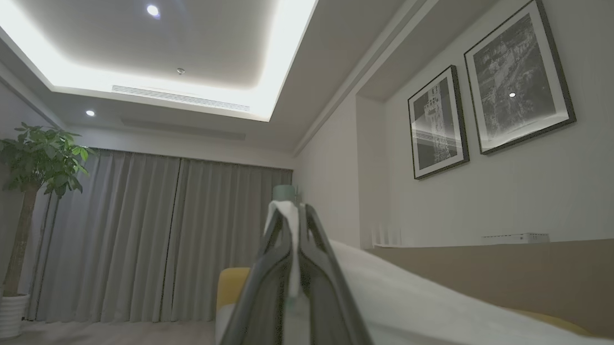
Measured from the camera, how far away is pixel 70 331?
229.9 centimetres

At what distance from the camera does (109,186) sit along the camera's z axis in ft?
10.323

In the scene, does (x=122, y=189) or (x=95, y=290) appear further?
(x=122, y=189)

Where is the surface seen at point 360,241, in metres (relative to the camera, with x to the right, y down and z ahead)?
(0.386, 0.498, 1.957)

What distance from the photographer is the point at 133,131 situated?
11.105 feet

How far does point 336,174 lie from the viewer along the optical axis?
2.503 m

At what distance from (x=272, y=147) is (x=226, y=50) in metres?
1.596

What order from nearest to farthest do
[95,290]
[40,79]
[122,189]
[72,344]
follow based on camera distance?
1. [72,344]
2. [40,79]
3. [95,290]
4. [122,189]

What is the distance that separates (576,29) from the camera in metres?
1.094

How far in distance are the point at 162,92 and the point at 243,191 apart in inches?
60.72

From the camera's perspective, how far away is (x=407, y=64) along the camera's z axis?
196.8cm

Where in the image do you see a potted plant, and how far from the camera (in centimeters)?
[36,161], 221.2 centimeters

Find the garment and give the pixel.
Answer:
(437,318)

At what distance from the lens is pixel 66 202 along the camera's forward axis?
9.606 feet

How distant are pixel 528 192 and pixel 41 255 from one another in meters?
4.247

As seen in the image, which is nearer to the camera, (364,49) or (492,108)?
(492,108)

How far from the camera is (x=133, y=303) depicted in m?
2.867

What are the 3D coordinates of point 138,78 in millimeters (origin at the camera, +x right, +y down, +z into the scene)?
(-1747, -987, 2774)

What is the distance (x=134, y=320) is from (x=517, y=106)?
382.0 cm
